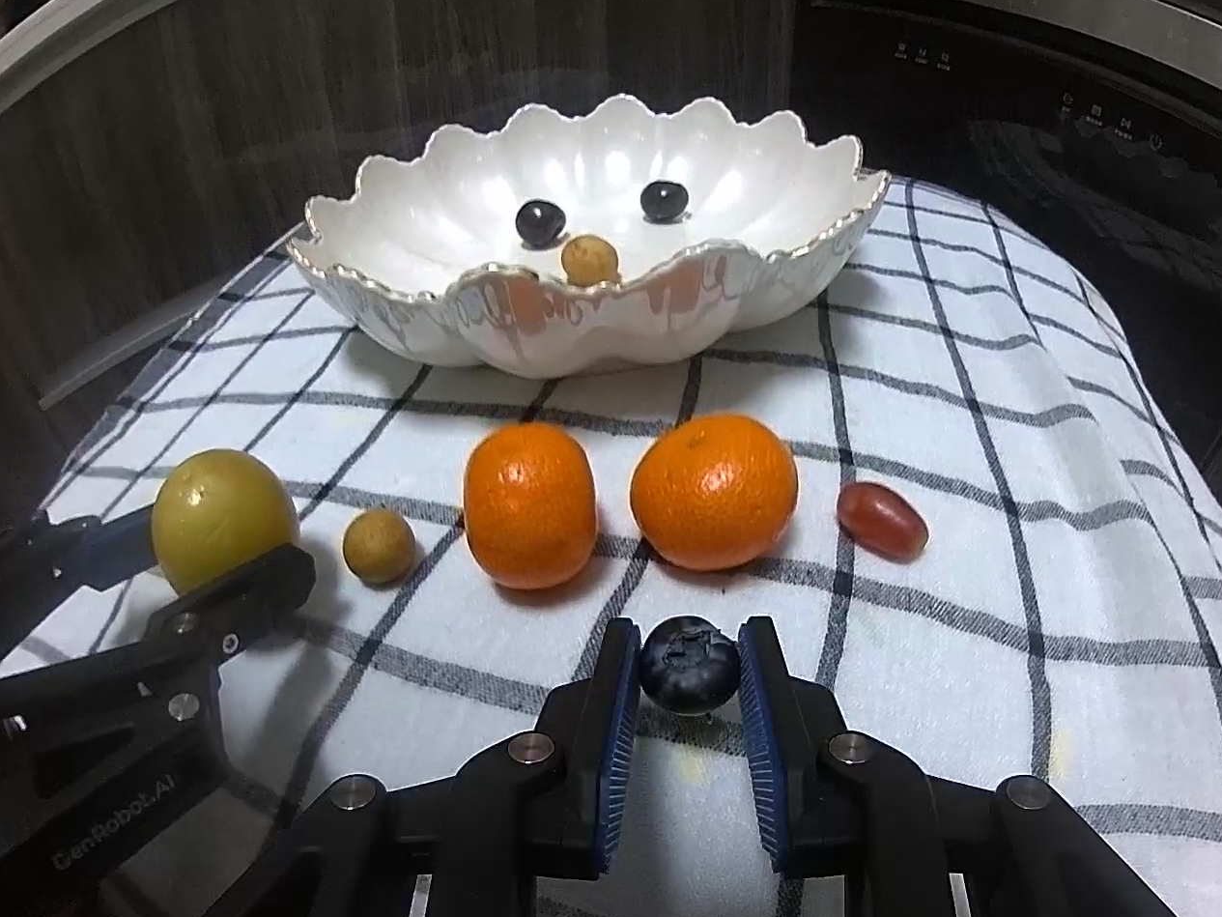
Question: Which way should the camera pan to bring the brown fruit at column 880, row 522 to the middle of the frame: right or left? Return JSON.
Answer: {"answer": "right"}

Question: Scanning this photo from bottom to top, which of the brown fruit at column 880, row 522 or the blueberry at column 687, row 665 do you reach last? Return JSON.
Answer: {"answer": "the brown fruit"}

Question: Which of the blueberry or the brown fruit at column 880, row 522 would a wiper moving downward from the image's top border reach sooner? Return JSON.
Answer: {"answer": "the brown fruit"}

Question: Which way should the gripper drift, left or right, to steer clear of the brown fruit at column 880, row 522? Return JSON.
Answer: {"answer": "left"}

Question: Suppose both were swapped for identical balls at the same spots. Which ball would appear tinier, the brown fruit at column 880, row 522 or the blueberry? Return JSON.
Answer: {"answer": "the brown fruit"}

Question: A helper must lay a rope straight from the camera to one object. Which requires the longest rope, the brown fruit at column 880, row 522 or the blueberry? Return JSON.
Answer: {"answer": "the brown fruit"}

